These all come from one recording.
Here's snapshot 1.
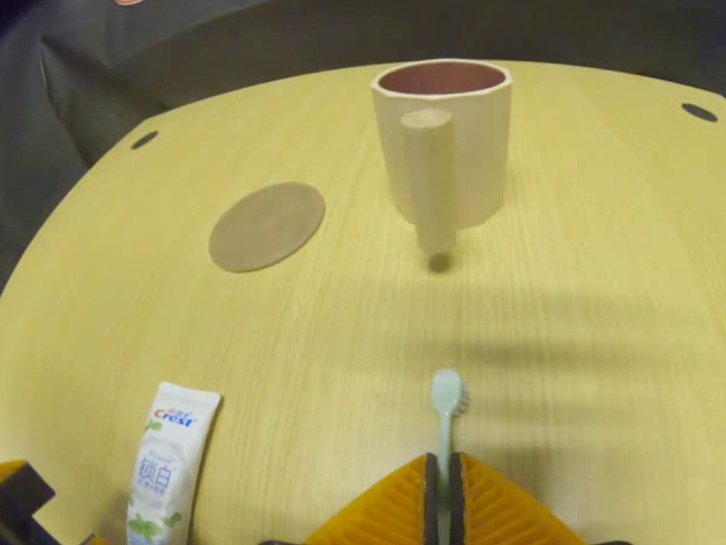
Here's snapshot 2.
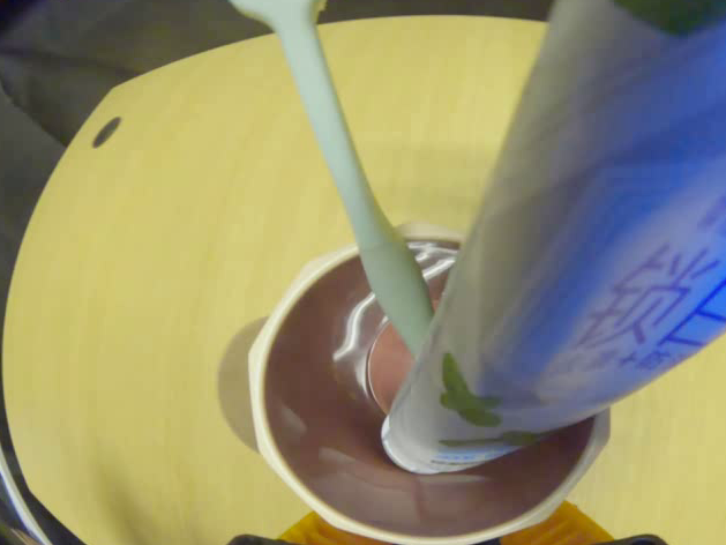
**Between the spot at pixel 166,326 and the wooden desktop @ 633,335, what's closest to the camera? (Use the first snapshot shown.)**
the wooden desktop @ 633,335

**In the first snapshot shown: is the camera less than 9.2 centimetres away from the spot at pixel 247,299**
no

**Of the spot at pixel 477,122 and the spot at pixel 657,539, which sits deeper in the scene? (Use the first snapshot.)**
the spot at pixel 477,122

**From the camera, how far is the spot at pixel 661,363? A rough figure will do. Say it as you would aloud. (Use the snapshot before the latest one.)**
thirteen centimetres

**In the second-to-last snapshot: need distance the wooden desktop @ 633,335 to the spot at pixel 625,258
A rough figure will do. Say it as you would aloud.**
six centimetres

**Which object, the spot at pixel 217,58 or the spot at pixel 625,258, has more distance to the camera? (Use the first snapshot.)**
the spot at pixel 217,58

